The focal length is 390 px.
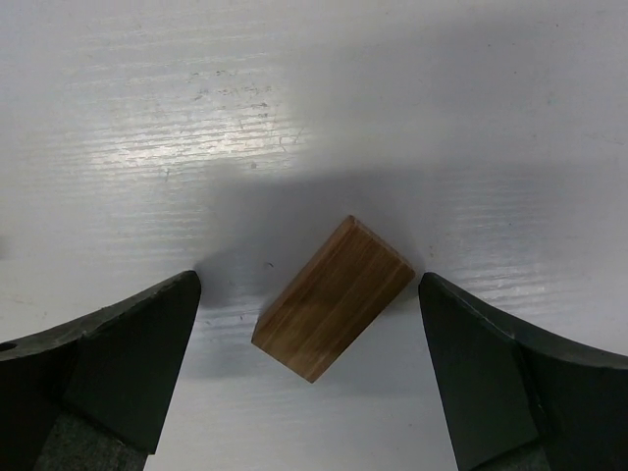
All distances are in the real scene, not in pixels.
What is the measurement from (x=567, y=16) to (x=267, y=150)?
0.11 m

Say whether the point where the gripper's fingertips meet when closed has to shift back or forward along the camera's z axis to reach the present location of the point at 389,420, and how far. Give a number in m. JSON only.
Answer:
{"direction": "forward", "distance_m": 0.021}

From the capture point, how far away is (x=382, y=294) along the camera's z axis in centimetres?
14.0

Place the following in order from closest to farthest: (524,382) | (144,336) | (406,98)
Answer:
(524,382)
(144,336)
(406,98)

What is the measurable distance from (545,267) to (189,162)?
142 mm

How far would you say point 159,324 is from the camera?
11.5 cm

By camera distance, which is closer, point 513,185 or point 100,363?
point 100,363

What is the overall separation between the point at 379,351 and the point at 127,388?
9.8 cm

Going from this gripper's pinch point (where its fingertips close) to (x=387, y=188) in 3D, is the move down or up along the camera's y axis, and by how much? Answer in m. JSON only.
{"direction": "up", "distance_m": 0.035}

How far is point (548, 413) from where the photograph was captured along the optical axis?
65 millimetres

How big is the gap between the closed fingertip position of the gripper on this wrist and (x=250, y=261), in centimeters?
2.4

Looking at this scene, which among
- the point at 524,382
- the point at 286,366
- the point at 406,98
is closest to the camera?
the point at 524,382

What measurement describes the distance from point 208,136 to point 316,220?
4.9 centimetres

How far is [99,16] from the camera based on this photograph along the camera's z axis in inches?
4.98

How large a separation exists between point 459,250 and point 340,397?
0.266ft

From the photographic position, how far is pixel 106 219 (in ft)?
0.48

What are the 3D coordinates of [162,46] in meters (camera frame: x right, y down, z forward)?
(-0.054, -0.063, 0.129)

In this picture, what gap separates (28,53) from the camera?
130 mm

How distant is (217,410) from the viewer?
0.17 m

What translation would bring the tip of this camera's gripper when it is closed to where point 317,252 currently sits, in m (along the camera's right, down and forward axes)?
(0.004, -0.012, -0.002)

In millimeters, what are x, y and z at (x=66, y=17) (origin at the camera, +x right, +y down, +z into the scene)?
(-85, -72, 127)

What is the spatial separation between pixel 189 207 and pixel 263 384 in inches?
3.20

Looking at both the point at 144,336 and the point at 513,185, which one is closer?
the point at 144,336

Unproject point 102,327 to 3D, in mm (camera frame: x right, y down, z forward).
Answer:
(-52, 22, 90)

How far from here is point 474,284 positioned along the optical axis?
0.15 metres

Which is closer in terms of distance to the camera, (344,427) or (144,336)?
(144,336)

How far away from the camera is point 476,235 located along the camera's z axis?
0.482 feet
